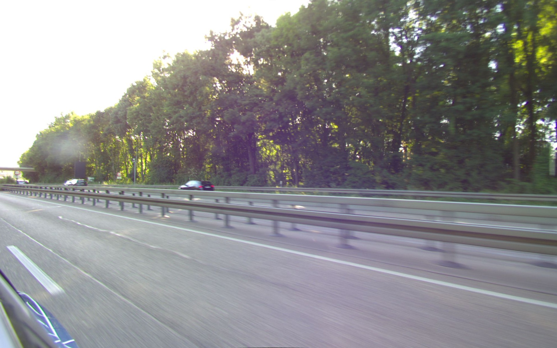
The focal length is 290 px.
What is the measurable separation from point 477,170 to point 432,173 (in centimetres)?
279

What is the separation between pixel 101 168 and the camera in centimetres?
6927

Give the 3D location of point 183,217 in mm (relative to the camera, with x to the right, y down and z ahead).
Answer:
(-4216, 1979, 13415)

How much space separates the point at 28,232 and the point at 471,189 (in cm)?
2366

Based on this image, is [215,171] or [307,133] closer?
[307,133]

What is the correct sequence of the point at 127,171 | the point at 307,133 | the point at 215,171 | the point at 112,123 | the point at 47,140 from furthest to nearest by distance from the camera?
the point at 47,140
the point at 127,171
the point at 112,123
the point at 215,171
the point at 307,133

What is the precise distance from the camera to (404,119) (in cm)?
3445

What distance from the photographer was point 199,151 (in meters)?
41.0

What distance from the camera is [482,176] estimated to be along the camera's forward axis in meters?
20.0

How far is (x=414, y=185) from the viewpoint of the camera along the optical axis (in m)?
22.1

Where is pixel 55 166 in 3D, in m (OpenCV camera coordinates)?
(-56.87, -1.70, 75.14)

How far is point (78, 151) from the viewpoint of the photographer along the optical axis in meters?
77.5

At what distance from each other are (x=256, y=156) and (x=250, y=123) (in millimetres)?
10547

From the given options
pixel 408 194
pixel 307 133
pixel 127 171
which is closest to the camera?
pixel 408 194

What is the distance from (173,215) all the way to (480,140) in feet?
64.8

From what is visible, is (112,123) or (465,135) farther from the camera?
(112,123)

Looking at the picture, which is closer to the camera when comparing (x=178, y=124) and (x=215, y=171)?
(x=178, y=124)

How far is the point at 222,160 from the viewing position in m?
37.2

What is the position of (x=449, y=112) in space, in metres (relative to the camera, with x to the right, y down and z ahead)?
(11.69, -3.88, 19.25)

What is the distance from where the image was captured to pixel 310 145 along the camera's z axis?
26682 millimetres

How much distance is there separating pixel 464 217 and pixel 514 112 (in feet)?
63.6

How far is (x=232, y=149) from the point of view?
36.3 metres

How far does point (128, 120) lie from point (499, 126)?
47.4m
